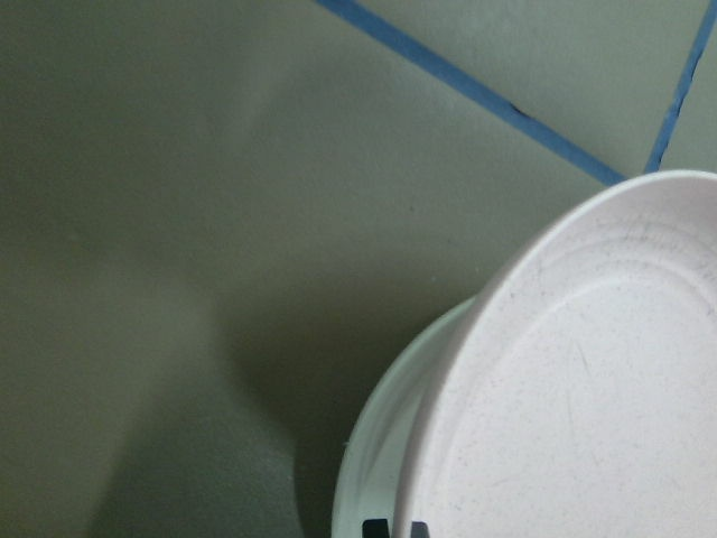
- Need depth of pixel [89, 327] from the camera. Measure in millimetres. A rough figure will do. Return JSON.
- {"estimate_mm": 208}
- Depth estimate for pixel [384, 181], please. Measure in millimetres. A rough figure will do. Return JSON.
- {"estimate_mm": 245}
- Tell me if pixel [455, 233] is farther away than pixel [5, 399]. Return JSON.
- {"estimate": true}
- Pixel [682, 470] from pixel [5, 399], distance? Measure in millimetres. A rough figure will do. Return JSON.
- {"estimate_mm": 272}
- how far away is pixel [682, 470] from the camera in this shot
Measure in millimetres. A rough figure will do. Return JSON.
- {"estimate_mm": 213}
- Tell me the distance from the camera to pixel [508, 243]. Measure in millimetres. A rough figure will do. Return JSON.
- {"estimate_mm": 273}
